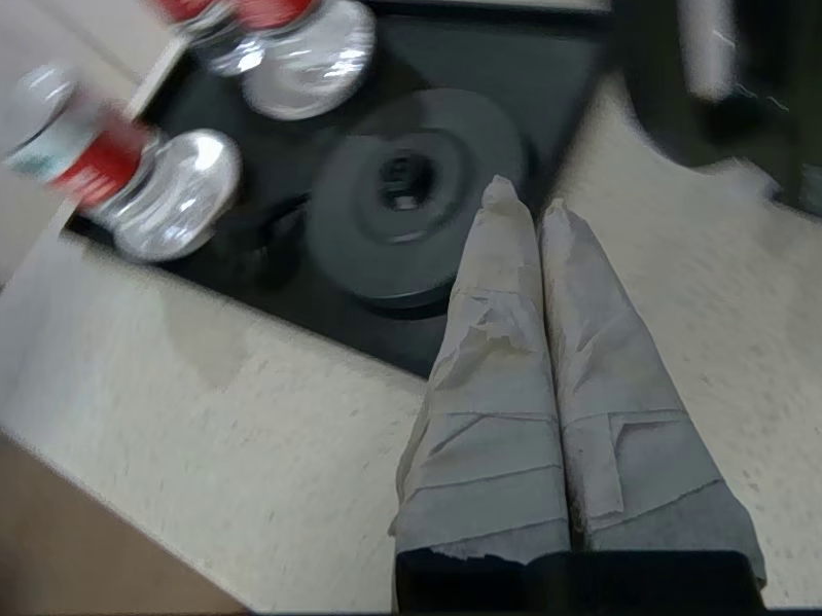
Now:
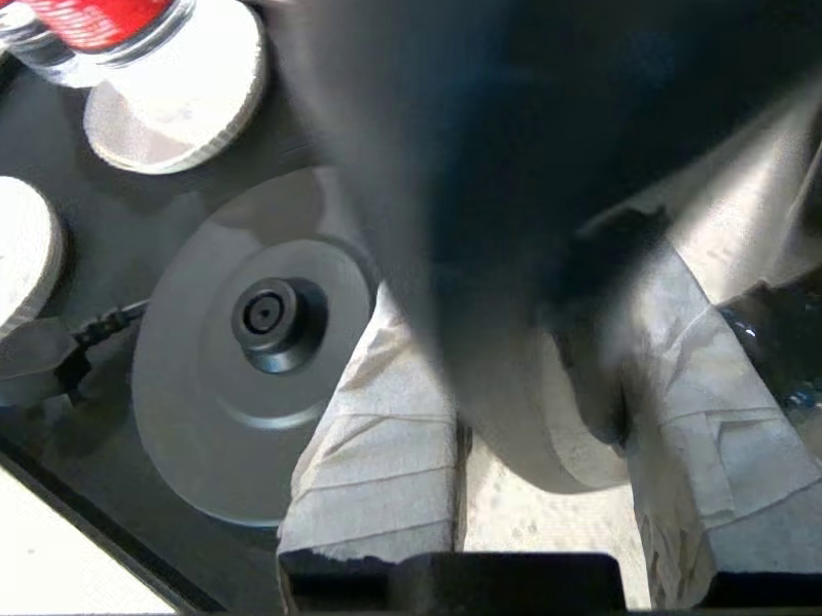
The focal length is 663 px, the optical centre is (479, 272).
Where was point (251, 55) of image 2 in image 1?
[366, 37]
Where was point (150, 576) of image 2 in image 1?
[332, 346]
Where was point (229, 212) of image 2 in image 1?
[361, 127]
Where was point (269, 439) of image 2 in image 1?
[405, 247]
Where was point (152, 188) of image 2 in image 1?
[300, 129]
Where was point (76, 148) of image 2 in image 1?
[242, 113]
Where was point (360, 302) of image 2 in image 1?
[456, 160]
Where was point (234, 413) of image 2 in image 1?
[380, 237]
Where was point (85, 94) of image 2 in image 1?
[241, 78]
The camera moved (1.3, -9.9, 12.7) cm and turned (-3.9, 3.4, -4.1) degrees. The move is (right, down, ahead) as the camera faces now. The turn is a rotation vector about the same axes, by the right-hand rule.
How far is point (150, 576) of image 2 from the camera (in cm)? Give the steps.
Same point in image 1: (332, 346)
Lens distortion: small
With the camera's turn undone = (332, 346) rotated by (3.9, -3.4, 4.1) degrees = (288, 289)
Shift in y = 289 - 576 = -287 px
Pixels from centre = 289 - 272 = 17 px
Depth = (focal length * move down - pixels from centre * move ahead) / shift = (663 * (-9.9) - 17 * 12.7) / (-287) = (-6563.7 - 215.9) / (-287) = -6779.6 / (-287) = 23.6 cm
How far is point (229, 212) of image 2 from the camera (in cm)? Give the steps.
Same point in image 1: (361, 127)
Lens distortion: small
With the camera's turn undone = (361, 127) rotated by (3.9, -3.4, 4.1) degrees = (330, 67)
Shift in y = 67 - 212 = -145 px
Pixels from centre = 67 - 272 = -205 px
Depth = (focal length * move down - pixels from centre * move ahead) / shift = (663 * (-9.9) - (-205) * 12.7) / (-145) = (-6563.7 - (-2603.5)) / (-145) = -3960.2 / (-145) = 27.3 cm
